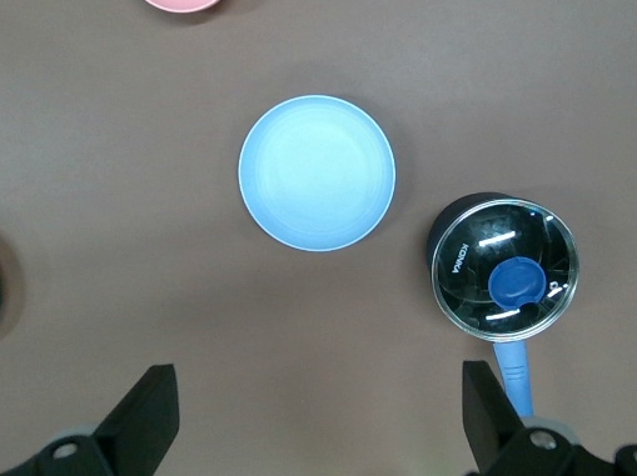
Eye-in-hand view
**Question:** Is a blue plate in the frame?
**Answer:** yes

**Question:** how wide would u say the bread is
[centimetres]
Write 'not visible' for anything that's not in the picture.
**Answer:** not visible

